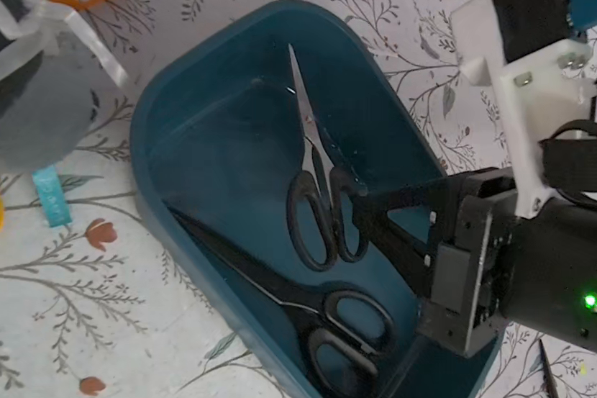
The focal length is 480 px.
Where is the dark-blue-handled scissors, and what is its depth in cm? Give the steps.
Pixel: (324, 181)
Edge pixels: (292, 47), (333, 263)
Apparent size = √((333 - 292)² + (263 - 47)²) = 220 px
True size ≈ 12.7 cm
Distance = focal length × true size / apparent size = 480 × 12.7 / 220 = 27.7 cm
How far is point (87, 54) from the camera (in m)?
0.207
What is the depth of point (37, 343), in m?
0.229
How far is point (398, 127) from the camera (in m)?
0.330
